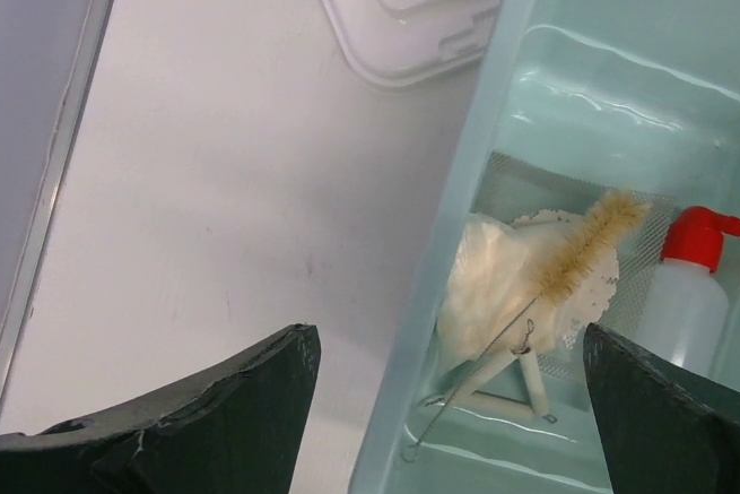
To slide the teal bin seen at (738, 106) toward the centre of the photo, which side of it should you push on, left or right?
right
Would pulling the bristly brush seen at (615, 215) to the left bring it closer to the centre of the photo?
yes
